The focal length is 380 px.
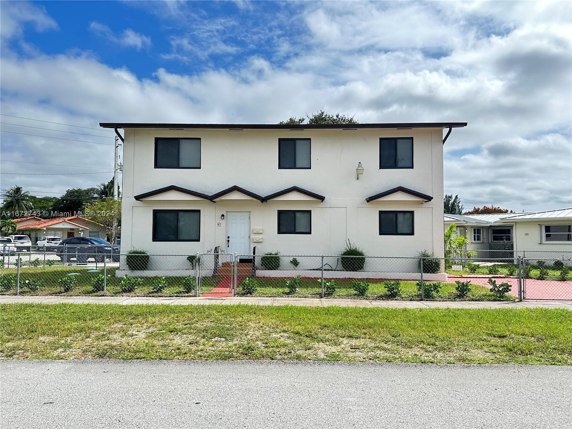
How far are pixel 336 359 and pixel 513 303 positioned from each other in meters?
7.17

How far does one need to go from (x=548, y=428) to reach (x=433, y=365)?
1856 mm

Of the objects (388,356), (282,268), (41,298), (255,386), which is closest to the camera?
(255,386)

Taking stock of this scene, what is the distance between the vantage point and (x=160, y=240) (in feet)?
51.8

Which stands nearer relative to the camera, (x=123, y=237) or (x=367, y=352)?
(x=367, y=352)

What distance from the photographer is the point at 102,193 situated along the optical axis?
197 feet

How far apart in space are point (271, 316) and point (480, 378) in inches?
173

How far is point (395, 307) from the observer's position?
9445 millimetres

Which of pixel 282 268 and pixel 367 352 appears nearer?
pixel 367 352

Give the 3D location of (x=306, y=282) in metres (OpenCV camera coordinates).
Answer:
(0.77, 2.50, 14.06)

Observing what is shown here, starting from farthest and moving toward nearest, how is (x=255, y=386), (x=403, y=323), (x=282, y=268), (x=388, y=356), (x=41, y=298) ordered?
(x=282, y=268) > (x=41, y=298) > (x=403, y=323) > (x=388, y=356) > (x=255, y=386)

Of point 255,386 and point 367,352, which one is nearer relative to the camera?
point 255,386

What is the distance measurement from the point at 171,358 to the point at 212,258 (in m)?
10.4

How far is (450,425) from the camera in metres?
3.63

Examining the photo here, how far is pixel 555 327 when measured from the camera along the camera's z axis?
7348mm

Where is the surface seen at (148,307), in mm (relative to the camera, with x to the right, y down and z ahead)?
(-3312, 2244, 9172)

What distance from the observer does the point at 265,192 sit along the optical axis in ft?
52.4

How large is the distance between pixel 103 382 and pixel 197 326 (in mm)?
2806

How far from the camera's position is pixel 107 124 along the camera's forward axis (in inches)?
603

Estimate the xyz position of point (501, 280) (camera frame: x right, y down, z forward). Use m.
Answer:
(8.43, 2.58, 14.88)

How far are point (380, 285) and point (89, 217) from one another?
118 feet

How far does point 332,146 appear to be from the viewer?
52.7 ft

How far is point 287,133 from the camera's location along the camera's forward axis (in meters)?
16.1
